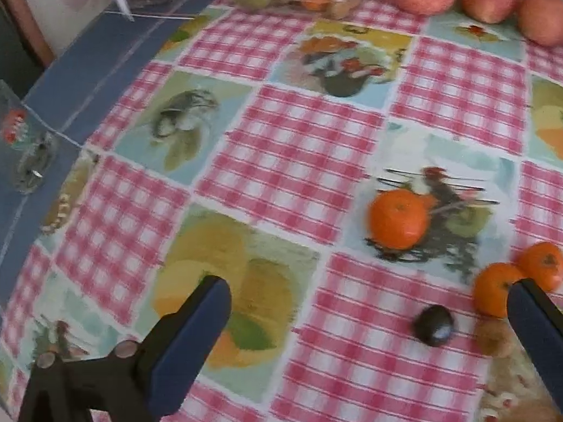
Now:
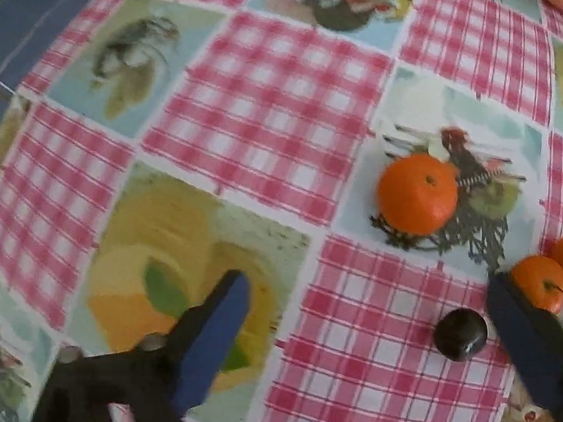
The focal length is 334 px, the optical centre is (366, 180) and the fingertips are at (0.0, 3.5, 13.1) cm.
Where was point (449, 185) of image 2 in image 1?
[417, 211]
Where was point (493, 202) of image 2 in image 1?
[466, 223]
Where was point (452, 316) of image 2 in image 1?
[425, 312]
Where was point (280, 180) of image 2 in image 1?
[298, 213]
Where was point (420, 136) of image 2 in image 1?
[405, 176]
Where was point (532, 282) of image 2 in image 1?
[491, 284]
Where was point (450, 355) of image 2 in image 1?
[426, 343]
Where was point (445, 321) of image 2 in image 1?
[421, 315]
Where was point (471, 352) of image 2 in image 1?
[442, 341]
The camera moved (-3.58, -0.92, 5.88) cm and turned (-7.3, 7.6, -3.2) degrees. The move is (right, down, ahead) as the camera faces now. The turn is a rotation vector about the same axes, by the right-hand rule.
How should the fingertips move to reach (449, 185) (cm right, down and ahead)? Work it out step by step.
In image 1: (417, 211)
Lens distortion: small
Corrected for the turn = (417, 211) rotated by (7.3, -7.6, 3.2) degrees = (372, 170)
Shift in x = 372 - 449 = -77 px
Pixels from centre = 372 - 366 = 6 px
Depth = (focal length × move right - pixels from centre × move ahead) / shift = (334 × (-3.58) - 6 × 5.88) / (-77) = (-1195.72 - 35.28) / (-77) = -1231 / (-77) = 16.0 cm
Right of the camera = (x - centre x) × depth / focal length = (449 - 366) × 16.0 / 334 = 4.0 cm
Down from the camera = (y - centre y) × depth / focal length = (185 - 180) × 16.0 / 334 = 0.2 cm
Offset = (right, down, depth) - fingertips = (4.0, 0.2, 16.0) - (0.0, 3.5, 13.1) = (4.0, -3.3, 2.9) cm
Would the fingertips close on that exact spot? no
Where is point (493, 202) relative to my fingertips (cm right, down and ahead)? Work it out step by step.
In image 1: (466, 223)
Lens distortion: small
Corrected for the turn = (466, 223) rotated by (7.3, -7.6, 3.2) degrees = (417, 184)
Shift in x = 417 - 493 = -76 px
Pixels from centre = 417 - 366 = 51 px
Depth = (focal length × move right - pixels from centre × move ahead) / shift = (334 × (-3.58) - 51 × 5.88) / (-76) = (-1195.72 - 299.88) / (-76) = -1495.6 / (-76) = 19.7 cm
Right of the camera ≈ 8.0 cm
Down from the camera ≈ 1.3 cm
Offset = (right, down, depth) - fingertips = (8.0, 1.3, 19.7) - (0.0, 3.5, 13.1) = (8.0, -2.2, 6.6) cm
Would the fingertips close on that exact spot? no
